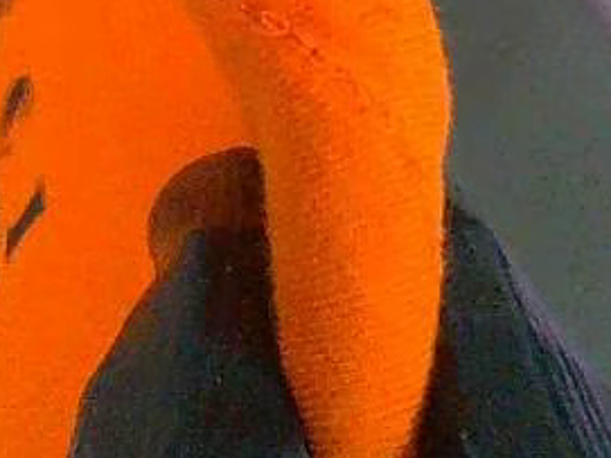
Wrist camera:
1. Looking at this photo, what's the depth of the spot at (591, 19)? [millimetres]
Approximately 487 mm.
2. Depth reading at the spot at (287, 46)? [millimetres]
Approximately 62 mm.
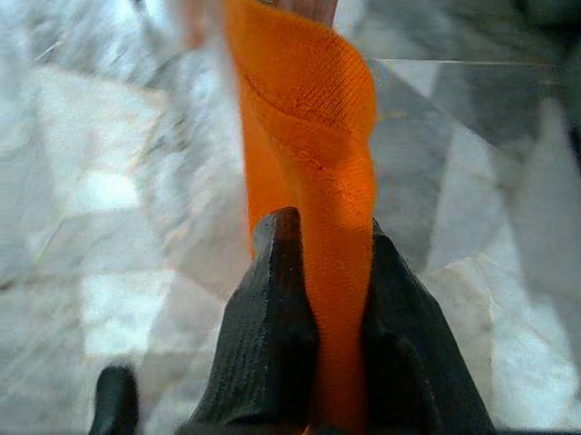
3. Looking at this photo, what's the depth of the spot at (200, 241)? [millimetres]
Approximately 714 mm.
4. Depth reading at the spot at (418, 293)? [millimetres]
Approximately 61 mm.
